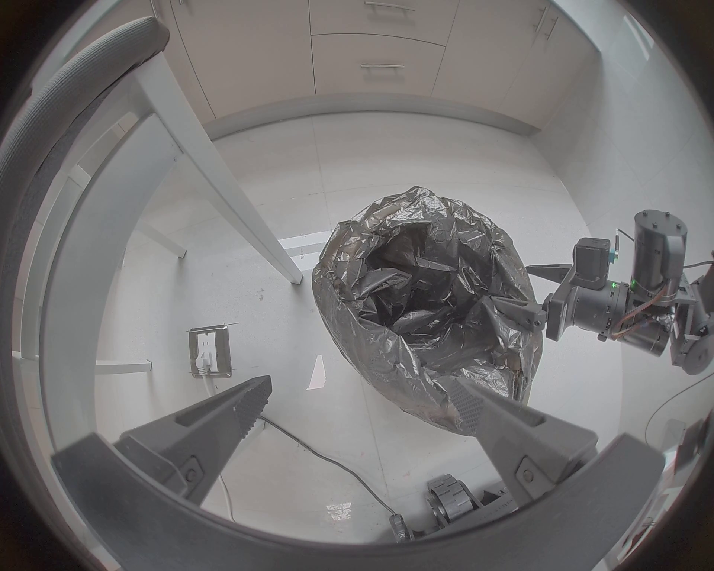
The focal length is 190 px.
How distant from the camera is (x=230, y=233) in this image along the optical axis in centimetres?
45.4

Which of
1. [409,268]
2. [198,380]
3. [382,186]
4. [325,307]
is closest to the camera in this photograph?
[325,307]

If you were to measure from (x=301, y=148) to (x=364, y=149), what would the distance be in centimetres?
21.6

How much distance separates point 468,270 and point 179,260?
0.68 m

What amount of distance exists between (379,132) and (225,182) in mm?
694

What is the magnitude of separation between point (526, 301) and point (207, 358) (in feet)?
1.85

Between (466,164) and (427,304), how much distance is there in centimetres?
64.6

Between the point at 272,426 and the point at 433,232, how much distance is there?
1.511 ft

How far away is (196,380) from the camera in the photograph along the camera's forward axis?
0.34 m

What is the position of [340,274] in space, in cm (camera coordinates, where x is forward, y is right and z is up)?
(15.7, -1.3, 0.9)

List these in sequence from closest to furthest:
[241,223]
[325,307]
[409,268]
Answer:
[325,307]
[241,223]
[409,268]

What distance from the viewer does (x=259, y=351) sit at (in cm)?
37.7

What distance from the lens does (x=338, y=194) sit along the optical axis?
501mm

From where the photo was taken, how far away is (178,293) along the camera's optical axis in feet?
1.31

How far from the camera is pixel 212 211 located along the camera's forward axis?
472 millimetres

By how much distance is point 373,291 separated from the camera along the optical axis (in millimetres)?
188

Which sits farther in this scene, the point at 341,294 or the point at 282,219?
the point at 282,219

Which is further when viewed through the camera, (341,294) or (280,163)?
(280,163)

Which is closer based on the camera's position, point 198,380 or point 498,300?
point 498,300

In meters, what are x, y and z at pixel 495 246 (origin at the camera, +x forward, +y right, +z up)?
(0.183, 0.155, 0.043)

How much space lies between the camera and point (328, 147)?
0.56m

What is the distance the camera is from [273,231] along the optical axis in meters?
0.46

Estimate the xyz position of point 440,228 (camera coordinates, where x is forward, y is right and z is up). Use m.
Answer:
(0.183, 0.086, 0.058)
